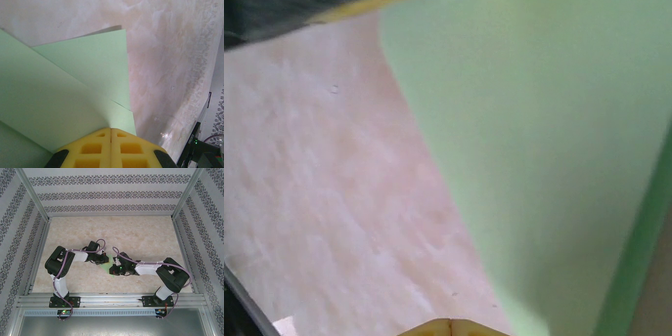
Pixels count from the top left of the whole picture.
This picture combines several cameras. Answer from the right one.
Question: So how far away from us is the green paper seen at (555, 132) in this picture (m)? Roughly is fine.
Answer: About 0.09 m.

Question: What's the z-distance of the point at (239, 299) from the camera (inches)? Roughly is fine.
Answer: About 12 in.

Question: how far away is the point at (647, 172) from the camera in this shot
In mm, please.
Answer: About 79 mm.

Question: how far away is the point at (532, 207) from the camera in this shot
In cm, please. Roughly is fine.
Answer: About 10 cm.

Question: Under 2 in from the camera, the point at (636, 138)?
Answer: No.

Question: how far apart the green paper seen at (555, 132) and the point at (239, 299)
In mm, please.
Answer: About 311 mm.

